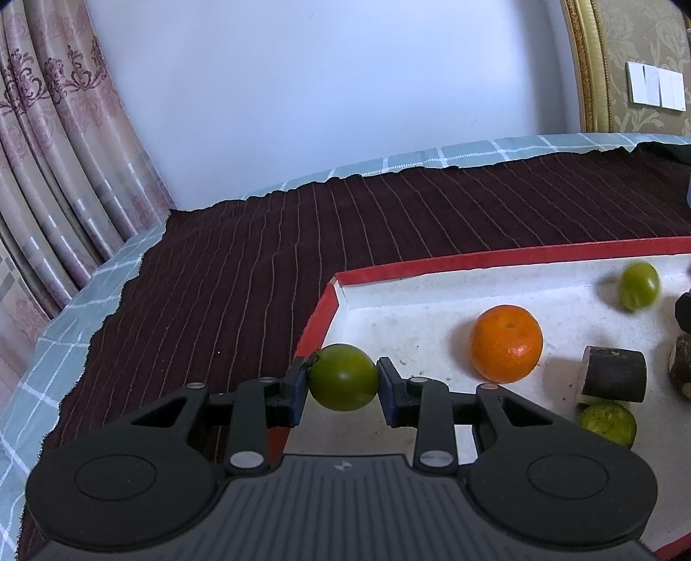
Please report the distance between the lens and the tray at (319, 314). [inches] No need to be exact. Return JSON. Answer: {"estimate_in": 8}
In this picture, how far from the camera is the dark striped cloth at (258, 268), in inches? No need to be exact. Return JSON. Answer: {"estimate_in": 13}
Is point (423, 450) at a shallower depth than point (488, 166)? Return JSON. Answer: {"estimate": true}
quick check: point (413, 171) or point (196, 435) closer to cam? Return JSON. Answer: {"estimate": "point (196, 435)"}
I want the one farther from the camera, point (221, 167) or point (315, 130). Return JSON. Answer: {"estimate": "point (221, 167)"}
